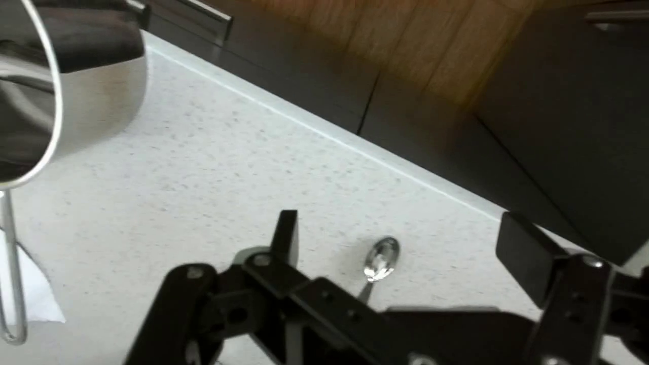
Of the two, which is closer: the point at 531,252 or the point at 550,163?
the point at 531,252

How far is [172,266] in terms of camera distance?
0.39 meters

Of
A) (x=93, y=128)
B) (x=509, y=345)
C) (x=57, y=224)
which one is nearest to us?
(x=509, y=345)

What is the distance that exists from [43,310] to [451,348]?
1.738 feet

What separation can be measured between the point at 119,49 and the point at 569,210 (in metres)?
0.52

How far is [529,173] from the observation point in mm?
621

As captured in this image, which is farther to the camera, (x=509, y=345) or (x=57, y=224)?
(x=57, y=224)

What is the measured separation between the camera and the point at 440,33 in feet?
3.47

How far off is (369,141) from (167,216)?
0.21 m

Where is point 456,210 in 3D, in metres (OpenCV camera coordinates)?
(0.107, 0.022, 0.307)

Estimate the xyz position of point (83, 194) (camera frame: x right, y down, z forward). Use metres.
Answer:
(-0.240, 0.010, 0.367)

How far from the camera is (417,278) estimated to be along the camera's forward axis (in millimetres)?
340

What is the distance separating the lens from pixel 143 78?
291mm

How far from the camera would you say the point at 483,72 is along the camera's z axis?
1075 millimetres

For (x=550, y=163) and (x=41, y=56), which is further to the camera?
(x=550, y=163)

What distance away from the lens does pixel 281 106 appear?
1.027ft

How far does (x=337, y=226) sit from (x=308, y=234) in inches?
1.17

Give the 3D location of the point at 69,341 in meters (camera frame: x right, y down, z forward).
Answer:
(-0.325, 0.199, 0.469)

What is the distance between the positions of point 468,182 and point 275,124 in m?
0.20

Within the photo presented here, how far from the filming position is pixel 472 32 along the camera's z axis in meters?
1.04

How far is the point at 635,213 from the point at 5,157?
0.57 metres

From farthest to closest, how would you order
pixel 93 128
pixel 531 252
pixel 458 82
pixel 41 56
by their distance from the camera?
1. pixel 458 82
2. pixel 41 56
3. pixel 93 128
4. pixel 531 252

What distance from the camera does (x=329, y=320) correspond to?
0.272ft
